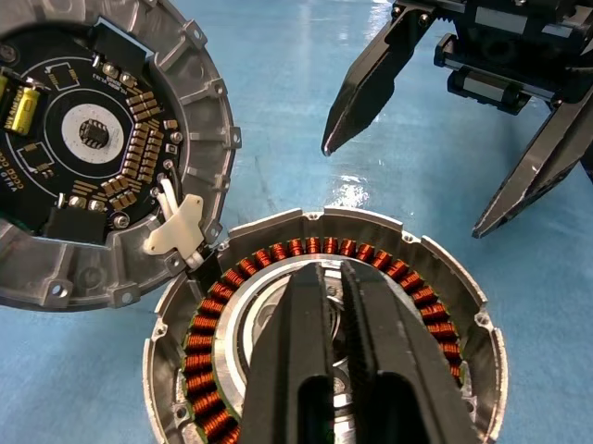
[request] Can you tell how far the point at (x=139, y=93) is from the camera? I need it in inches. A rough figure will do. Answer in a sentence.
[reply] Looking through the camera, the point at (x=139, y=93) is about 4 inches away.
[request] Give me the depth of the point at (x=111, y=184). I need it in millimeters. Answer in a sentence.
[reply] Along the camera's viewing axis, the point at (x=111, y=184) is 102 millimeters out.
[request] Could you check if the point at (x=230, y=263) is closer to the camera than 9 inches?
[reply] Yes
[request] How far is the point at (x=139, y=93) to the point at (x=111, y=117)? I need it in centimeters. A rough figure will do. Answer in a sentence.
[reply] Measured in 3D, the distance from the point at (x=139, y=93) to the point at (x=111, y=117) is 1 centimeter.
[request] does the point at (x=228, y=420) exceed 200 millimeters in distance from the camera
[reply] No
